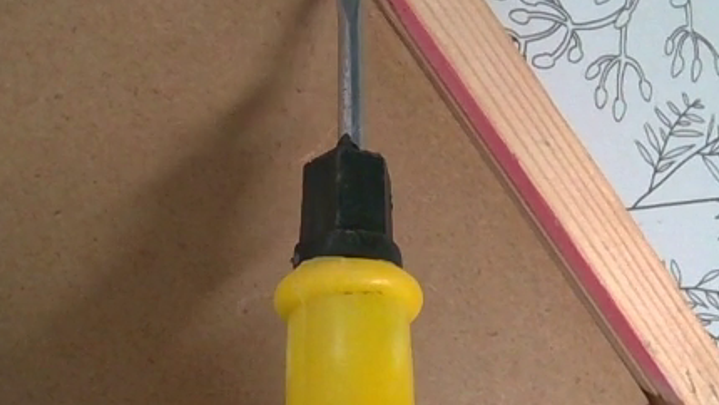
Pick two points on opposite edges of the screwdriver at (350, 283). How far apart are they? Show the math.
Actual span: about 1.7 cm
Opposite edges: (279, 284), (417, 283)
Span in pixels = sqrt((417 - 279)^2 + (284 - 283)^2) = 138 px
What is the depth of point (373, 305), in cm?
8.6
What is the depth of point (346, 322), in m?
0.09
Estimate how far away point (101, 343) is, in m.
0.12
